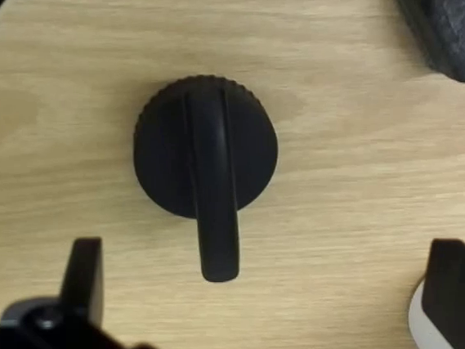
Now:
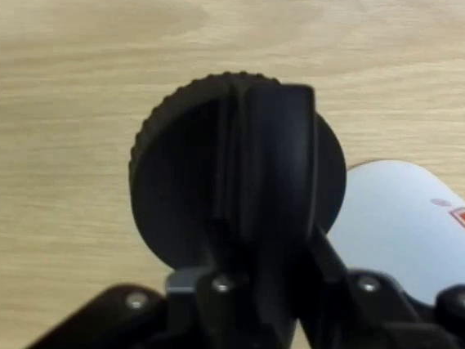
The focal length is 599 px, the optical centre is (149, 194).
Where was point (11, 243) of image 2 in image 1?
hidden
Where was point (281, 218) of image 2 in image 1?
moved
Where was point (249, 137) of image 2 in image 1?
moved
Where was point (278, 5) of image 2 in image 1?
[386, 86]
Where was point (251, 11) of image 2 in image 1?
[354, 94]
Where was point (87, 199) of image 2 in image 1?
[159, 296]
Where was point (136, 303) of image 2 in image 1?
on the gripper
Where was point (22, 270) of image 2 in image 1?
out of view
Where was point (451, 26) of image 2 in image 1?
out of view
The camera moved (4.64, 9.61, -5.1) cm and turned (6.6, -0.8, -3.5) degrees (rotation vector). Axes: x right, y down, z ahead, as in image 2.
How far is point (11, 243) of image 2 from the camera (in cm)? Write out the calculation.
Match in image 1: hidden, so can't triangulate
Estimated depth ≈ 40.1 cm
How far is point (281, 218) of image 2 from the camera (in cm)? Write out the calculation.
Match in image 1: it moved, so can't triangulate
Estimated depth ≈ 14.3 cm
